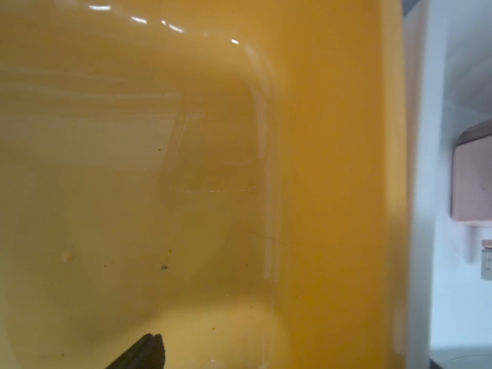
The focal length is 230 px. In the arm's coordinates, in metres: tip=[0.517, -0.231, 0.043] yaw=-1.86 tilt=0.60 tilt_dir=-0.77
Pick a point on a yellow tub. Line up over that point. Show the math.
Yellow tub: at (173, 147)
Going straight down, the gripper lands at: (253, 317)
Offset right in the image ≈ -0.040 m
Offset up in the image ≈ 0.080 m
Image right, in the arm's axes = (cos(yaw), sin(yaw)) = (cos(-1.86), sin(-1.86)) = (-0.285, -0.958)
Image up, in the arm's axes = (-sin(yaw), cos(yaw)) = (0.958, -0.285)
Move = offset right × image right + offset up × image up = -0.040 × (-0.285, -0.958) + 0.080 × (0.958, -0.285) = (0.088, 0.016) m
Goal = tip + move = (0.517, -0.231) + (0.088, 0.016) = (0.605, -0.215) m
Length of the move = √(0.088² + 0.016²) = 0.089 m
Already lined up (within 0.02 m)? 0.089 ≥ 0.02, so no
